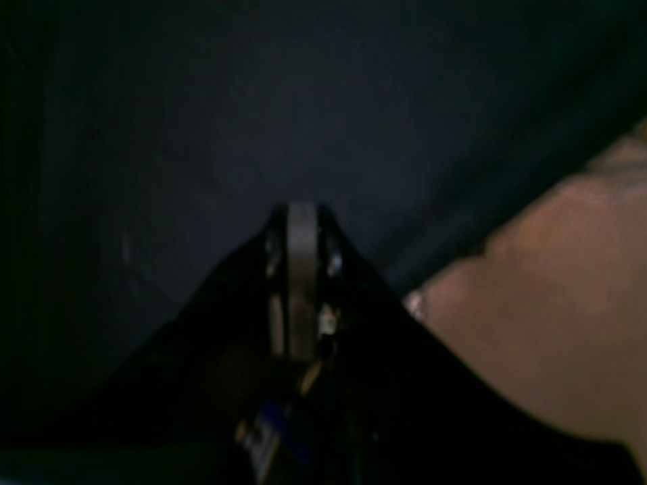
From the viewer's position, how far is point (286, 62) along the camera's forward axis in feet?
0.561

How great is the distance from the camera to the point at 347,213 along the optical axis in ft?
0.644

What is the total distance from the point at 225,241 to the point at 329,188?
0.077 meters

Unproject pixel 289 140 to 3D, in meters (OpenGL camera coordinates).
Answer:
(-0.018, 0.052, -0.187)

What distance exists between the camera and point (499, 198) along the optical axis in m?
0.168

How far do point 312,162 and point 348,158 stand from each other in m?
0.019

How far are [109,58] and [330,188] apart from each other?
0.138 m

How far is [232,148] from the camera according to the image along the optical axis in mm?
197

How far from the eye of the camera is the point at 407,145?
0.174 meters

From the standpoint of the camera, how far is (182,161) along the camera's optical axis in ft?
0.681

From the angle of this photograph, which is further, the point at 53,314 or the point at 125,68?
the point at 53,314

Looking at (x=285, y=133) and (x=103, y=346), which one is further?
(x=103, y=346)

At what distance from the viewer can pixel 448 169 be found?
0.568ft

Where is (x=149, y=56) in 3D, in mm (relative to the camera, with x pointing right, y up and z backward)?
(-90, 96, -184)

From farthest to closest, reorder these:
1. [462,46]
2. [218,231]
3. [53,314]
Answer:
1. [53,314]
2. [218,231]
3. [462,46]

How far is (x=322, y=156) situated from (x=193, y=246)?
0.353ft

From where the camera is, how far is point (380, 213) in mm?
192

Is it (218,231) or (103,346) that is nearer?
(218,231)

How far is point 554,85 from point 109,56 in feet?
0.697

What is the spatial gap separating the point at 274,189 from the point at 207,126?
0.049m

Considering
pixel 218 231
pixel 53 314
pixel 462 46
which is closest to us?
pixel 462 46

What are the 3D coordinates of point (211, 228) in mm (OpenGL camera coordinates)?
(-69, 9, -223)

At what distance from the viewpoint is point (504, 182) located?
0.166 metres
